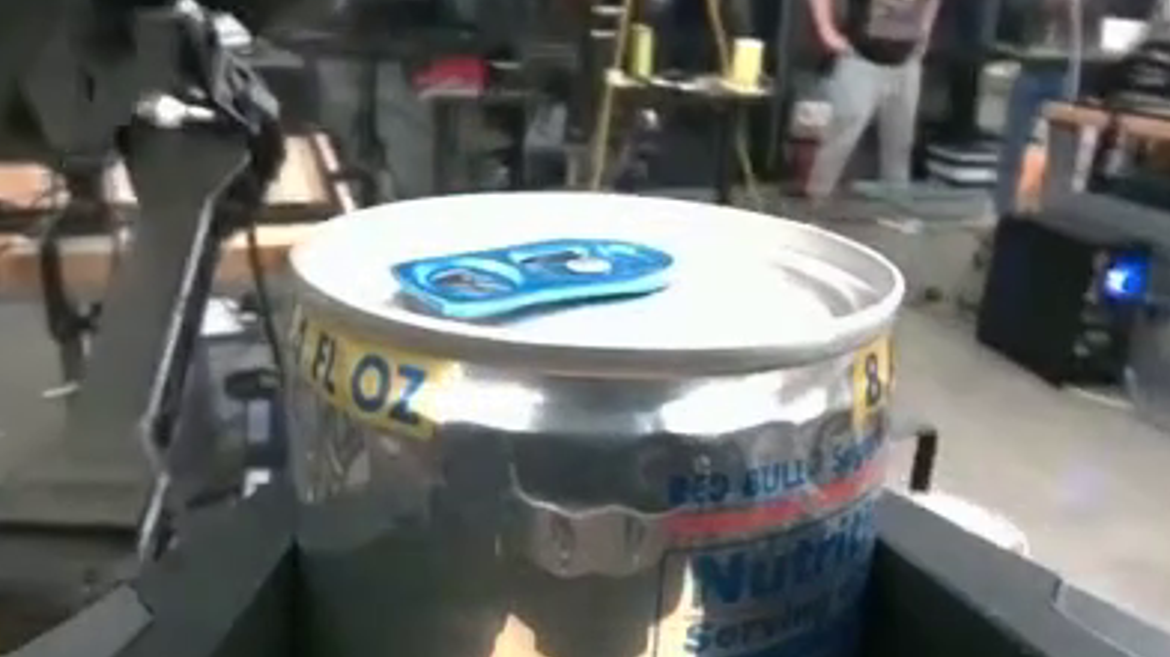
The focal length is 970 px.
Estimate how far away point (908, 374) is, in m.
3.217
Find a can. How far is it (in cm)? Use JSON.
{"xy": [592, 470], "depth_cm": 6.5}
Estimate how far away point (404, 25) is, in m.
3.893
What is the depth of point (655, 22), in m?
4.048
